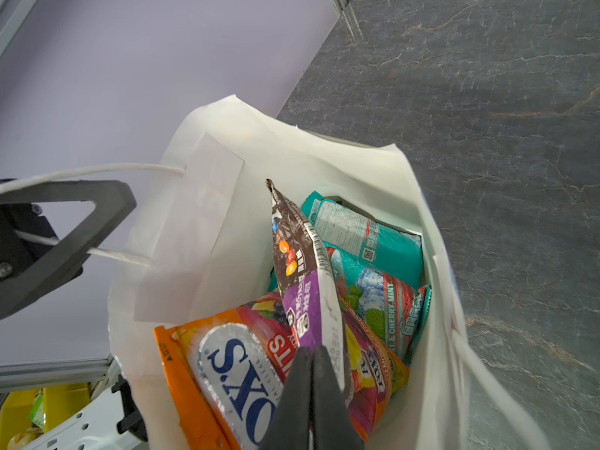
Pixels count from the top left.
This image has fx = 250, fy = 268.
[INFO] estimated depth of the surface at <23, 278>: 5.3 inches.
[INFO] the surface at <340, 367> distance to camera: 3.5 inches.
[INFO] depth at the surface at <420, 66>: 16.4 inches.
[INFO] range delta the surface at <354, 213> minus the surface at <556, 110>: -1.6 inches.
